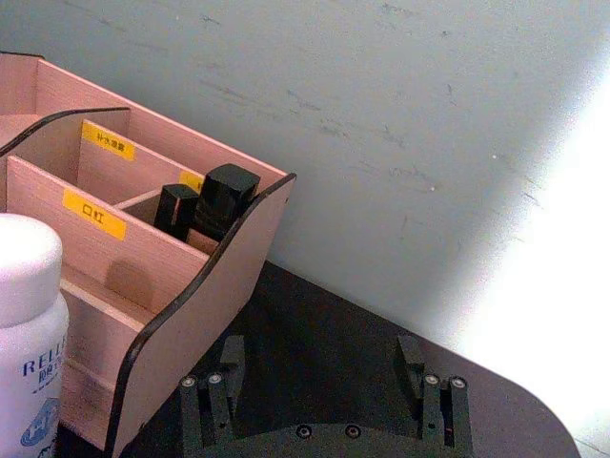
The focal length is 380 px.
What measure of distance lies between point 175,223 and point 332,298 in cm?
22.8

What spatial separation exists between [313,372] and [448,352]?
7.47 inches

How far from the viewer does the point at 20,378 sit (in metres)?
0.14

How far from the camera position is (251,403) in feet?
0.92

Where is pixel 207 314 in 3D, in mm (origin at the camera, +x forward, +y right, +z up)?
(250, -63, -57)

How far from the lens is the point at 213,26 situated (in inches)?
15.36

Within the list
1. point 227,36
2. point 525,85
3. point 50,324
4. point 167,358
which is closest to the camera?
point 50,324

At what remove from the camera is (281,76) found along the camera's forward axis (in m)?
0.39

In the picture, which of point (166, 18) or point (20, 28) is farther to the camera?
point (20, 28)

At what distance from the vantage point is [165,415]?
0.814ft

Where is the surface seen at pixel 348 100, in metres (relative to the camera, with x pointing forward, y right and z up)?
(0.377, 0.047, 0.129)

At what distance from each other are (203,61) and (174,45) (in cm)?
3.8

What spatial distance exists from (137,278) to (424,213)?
0.28 m

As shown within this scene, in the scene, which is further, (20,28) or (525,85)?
(20,28)

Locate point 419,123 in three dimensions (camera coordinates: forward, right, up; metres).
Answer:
(0.365, 0.115, 0.103)

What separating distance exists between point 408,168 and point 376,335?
0.18 meters

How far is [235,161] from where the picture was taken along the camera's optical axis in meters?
0.33

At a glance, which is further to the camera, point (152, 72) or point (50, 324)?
point (152, 72)

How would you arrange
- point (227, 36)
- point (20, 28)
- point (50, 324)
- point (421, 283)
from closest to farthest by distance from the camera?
1. point (50, 324)
2. point (227, 36)
3. point (421, 283)
4. point (20, 28)

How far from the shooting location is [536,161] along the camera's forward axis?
346 millimetres

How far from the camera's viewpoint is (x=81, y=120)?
294mm

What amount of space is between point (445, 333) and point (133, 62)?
47.9cm

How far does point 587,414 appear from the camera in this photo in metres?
0.42
